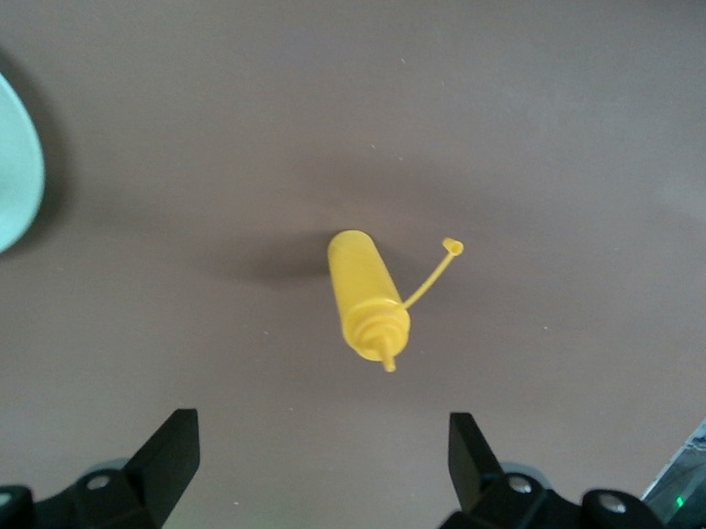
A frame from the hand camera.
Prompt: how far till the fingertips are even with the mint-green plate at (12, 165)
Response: 189mm

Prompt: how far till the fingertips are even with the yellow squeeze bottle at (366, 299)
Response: 140mm

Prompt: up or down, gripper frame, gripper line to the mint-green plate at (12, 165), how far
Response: Up 119mm

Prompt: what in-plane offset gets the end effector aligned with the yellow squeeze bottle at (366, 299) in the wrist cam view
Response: Right 20mm; up 21mm

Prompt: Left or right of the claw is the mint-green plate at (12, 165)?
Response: Left

